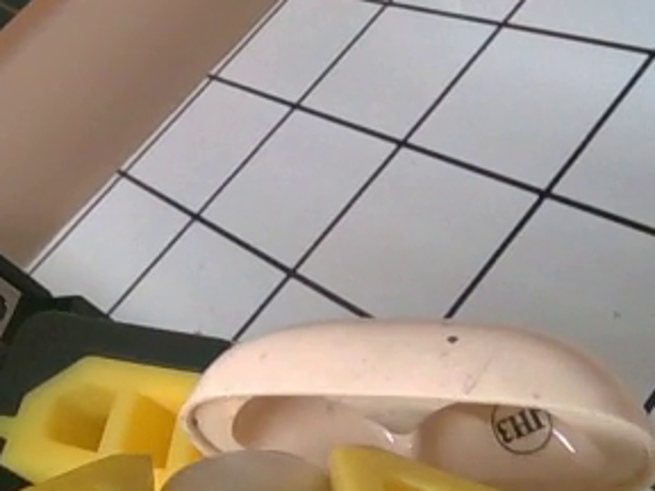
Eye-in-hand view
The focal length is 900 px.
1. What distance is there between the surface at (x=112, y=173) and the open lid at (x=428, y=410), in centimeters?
58.3
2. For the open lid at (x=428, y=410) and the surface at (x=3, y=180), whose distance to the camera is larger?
surface at (x=3, y=180)
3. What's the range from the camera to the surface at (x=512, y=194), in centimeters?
46.9
